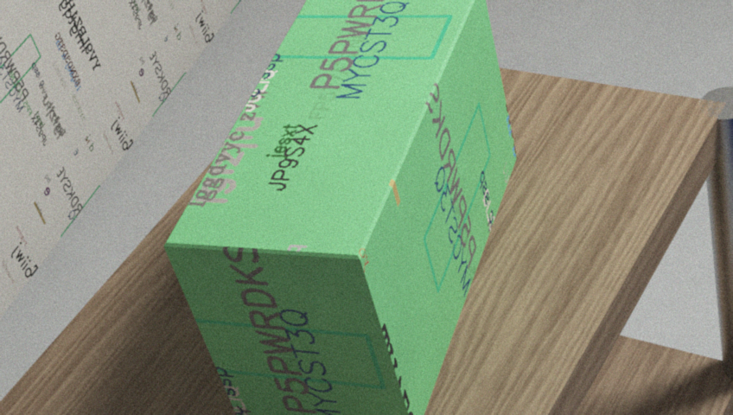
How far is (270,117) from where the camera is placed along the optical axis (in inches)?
16.94

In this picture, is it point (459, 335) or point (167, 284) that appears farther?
point (167, 284)

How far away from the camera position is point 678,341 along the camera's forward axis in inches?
47.08

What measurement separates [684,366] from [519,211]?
6.18 inches

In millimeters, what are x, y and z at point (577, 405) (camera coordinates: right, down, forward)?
(65, 61, 438)

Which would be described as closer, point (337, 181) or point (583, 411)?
point (337, 181)

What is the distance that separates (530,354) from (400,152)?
8.1 centimetres

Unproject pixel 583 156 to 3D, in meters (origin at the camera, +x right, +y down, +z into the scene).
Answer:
(0.077, -0.018, 0.502)

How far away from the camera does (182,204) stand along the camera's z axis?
53.2 cm

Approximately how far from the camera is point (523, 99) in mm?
534

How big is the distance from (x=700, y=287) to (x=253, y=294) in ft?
2.946

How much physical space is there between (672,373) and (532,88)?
0.487 feet

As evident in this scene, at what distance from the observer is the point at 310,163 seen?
1.341ft

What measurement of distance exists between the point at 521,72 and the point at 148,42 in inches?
43.29

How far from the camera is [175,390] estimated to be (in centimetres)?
46.0

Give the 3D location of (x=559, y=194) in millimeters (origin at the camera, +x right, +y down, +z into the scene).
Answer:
(67, -4, 490)

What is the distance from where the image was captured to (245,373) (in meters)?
0.427

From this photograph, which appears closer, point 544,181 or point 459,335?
point 459,335

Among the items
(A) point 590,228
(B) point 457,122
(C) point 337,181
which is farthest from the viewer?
(A) point 590,228

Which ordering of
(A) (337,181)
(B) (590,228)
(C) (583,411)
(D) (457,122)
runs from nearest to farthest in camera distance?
1. (A) (337,181)
2. (D) (457,122)
3. (B) (590,228)
4. (C) (583,411)

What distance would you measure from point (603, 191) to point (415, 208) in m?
0.100

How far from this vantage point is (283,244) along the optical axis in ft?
1.264

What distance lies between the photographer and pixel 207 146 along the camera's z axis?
155.3cm
